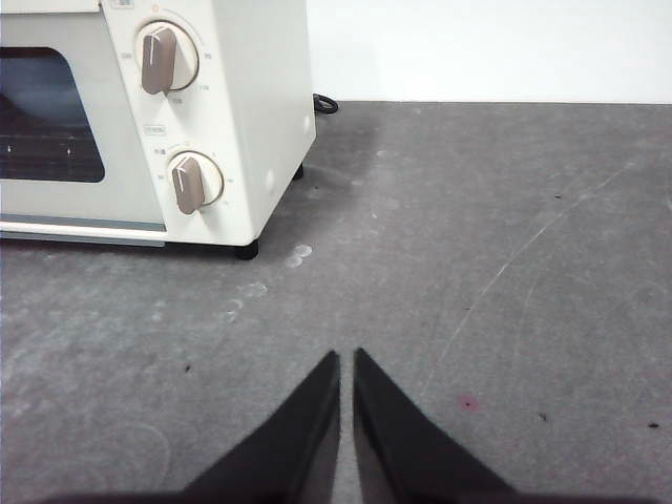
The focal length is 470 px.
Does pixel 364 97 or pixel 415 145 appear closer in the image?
pixel 415 145

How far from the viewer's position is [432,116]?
62.8 centimetres

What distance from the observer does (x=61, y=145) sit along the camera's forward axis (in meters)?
0.314

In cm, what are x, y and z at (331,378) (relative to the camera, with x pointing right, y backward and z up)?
(-0.3, -10.3, -2.8)

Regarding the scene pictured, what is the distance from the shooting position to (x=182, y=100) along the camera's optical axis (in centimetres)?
27.5

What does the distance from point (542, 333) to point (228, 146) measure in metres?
0.222

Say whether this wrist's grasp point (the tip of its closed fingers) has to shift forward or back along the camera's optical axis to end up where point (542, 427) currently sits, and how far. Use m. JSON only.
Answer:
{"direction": "forward", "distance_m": 0.112}

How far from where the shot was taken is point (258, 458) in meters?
0.074

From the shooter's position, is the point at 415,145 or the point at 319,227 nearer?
the point at 319,227

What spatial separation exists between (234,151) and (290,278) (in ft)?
0.329

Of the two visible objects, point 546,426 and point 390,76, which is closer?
point 546,426

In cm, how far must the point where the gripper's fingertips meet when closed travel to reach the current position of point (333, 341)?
16.8

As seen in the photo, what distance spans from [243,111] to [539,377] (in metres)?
0.231

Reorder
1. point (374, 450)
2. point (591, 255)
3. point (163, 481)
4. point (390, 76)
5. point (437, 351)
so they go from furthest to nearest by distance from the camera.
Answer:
1. point (390, 76)
2. point (591, 255)
3. point (437, 351)
4. point (163, 481)
5. point (374, 450)

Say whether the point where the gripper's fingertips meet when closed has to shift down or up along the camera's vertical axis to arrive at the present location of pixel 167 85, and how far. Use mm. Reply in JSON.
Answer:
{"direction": "up", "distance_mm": 121}

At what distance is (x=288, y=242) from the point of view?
38.3 cm

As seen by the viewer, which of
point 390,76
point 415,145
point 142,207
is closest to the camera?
point 142,207

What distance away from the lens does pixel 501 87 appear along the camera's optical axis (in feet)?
2.153

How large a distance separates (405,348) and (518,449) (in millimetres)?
82

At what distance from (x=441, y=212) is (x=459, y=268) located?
3.30 inches

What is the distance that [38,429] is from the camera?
242mm

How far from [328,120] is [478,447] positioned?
19.16 inches

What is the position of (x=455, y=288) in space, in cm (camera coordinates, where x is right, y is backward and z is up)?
(7.7, -32.9, -2.6)

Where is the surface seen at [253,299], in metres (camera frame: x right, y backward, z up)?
(-0.062, -0.323, -0.034)

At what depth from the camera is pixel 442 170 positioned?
489 mm

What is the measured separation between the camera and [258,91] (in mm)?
312

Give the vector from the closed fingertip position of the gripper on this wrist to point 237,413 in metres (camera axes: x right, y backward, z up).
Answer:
(-0.057, -0.124, -0.055)
